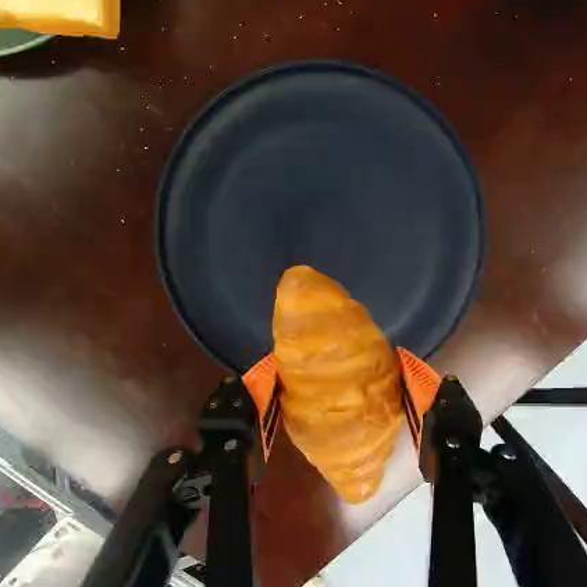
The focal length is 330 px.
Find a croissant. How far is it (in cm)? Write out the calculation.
Location: (337, 383)
Endpoints: (279, 391), (399, 375)
Apparent size = sqrt((399 - 279)^2 + (391 - 375)^2) = 121 px
Physical size ≈ 5.9 cm
Distance = focal length * physical size / apparent size = 330 * 5.9 / 121 = 16.1 cm
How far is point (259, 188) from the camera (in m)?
0.260
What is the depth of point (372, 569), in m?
1.282
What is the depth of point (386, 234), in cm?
27.0
